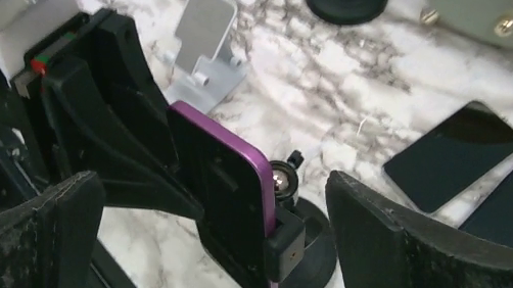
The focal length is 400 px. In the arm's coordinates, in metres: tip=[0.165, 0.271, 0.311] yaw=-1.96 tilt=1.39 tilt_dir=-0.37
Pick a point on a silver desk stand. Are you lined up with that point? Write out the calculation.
Silver desk stand: at (200, 39)
Going straight down, the gripper lands at: (239, 245)
Gap right in the picture ~ -0.045 m
Gap up in the picture ~ 0.245 m
Picture right, in the arm's axes = (cos(yaw), sin(yaw)) = (cos(-1.96), sin(-1.96)) = (-0.379, -0.925)
Picture up, in the arm's axes = (-sin(yaw), cos(yaw)) = (0.925, -0.379)
Move = gap right * picture right + gap up * picture up = -0.045 * (-0.379, -0.925) + 0.245 * (0.925, -0.379) = (0.244, -0.051) m
Goal = tip + move = (0.165, 0.271) + (0.244, -0.051) = (0.409, 0.220) m
Distance to move = sqrt(0.244**2 + (-0.051)**2) = 0.249 m
Lined up (within 0.02 m)? 0.249 >= 0.02, so no
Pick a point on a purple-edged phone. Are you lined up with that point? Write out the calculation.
Purple-edged phone: at (226, 172)
Going straight down, the gripper lands at: (239, 245)
Gap right in the picture ~ 0.000 m
Gap up in the picture ~ 0.023 m
Picture right, in the arm's axes = (cos(yaw), sin(yaw)) = (cos(-1.96), sin(-1.96)) = (-0.379, -0.925)
Picture up, in the arm's axes = (-sin(yaw), cos(yaw)) = (0.925, -0.379)
Move = gap right * picture right + gap up * picture up = 0.000 * (-0.379, -0.925) + 0.023 * (0.925, -0.379) = (0.021, -0.009) m
Goal = tip + move = (0.165, 0.271) + (0.021, -0.009) = (0.186, 0.262) m
Distance to move = sqrt(0.021**2 + (-0.009)**2) = 0.023 m
Lined up (within 0.02 m)? 0.023 >= 0.02, so no
